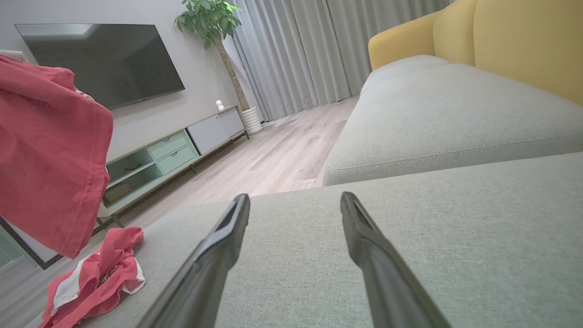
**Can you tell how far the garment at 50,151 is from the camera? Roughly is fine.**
Around 0.2 meters

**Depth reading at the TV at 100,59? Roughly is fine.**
Around 1.9 meters

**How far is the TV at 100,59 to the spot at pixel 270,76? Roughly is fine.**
Around 2.3 meters

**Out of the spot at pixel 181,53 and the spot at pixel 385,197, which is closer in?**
The spot at pixel 385,197

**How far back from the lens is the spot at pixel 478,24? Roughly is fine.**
Around 1.0 meters

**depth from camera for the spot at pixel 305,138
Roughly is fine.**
Around 2.2 meters

